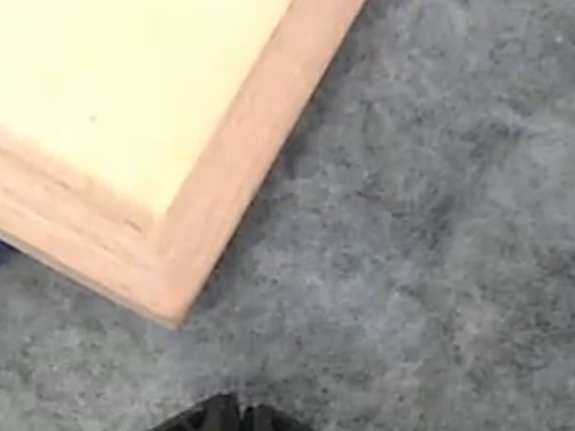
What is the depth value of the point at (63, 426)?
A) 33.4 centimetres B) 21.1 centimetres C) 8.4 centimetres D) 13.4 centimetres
D)
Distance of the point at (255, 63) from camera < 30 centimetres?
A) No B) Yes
B)
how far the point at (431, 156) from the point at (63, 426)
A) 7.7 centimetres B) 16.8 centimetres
A)
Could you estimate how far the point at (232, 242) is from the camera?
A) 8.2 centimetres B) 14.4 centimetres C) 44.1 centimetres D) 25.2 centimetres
B)
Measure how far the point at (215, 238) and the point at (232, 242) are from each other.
1.0 centimetres.
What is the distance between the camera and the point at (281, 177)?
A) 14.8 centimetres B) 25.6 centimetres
A)
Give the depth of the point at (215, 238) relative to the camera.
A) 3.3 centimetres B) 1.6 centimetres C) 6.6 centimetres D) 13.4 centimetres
D)
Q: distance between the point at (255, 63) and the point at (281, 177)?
1.9 centimetres.
